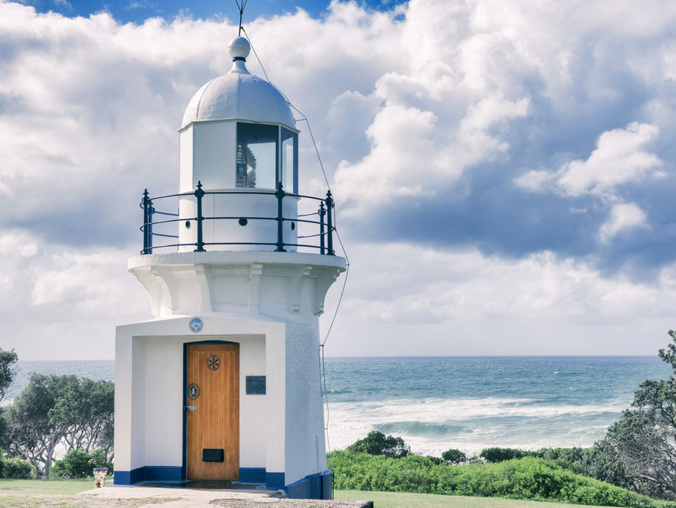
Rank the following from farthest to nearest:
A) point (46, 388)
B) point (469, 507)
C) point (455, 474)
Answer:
point (46, 388) → point (455, 474) → point (469, 507)

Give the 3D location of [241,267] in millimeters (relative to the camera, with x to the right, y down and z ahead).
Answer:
(-1336, 189, 10609)

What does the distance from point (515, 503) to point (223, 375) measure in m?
8.18

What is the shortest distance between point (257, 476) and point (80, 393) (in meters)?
24.2

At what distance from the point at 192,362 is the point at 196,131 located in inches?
133

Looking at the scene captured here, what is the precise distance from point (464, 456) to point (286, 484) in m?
25.0

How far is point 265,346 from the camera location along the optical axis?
10.4 metres

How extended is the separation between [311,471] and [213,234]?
3.68 m

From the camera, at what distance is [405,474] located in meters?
20.9

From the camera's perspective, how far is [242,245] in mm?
10952

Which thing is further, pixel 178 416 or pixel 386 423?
pixel 386 423

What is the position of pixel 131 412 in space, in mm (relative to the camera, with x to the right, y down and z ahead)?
(-2834, 2175, 10544)

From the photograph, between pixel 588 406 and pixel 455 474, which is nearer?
pixel 455 474

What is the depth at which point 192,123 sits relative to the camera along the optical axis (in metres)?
11.4

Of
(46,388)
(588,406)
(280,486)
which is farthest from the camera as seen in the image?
(588,406)

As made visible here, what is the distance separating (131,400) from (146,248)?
2.20m

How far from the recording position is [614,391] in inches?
3068

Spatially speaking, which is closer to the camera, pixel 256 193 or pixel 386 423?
pixel 256 193

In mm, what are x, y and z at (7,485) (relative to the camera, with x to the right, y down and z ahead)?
(-6909, 4838, 16034)

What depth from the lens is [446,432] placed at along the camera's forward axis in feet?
181

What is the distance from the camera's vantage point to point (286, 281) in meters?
11.0

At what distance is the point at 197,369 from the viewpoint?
10.8m

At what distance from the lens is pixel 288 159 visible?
11.7m
